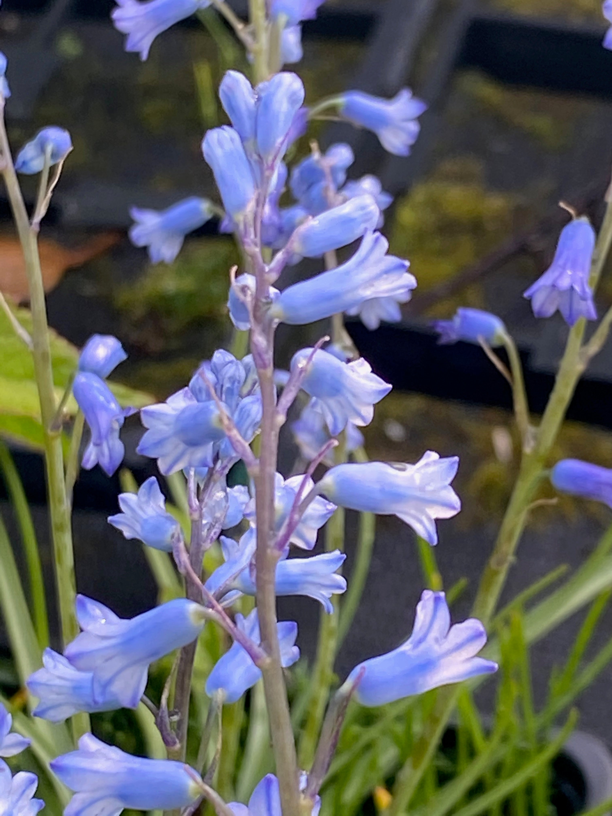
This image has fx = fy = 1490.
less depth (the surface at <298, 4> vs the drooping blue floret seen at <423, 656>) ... The drooping blue floret seen at <423, 656>.
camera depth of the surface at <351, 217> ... 16 centimeters.
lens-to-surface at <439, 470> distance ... 16 centimeters.
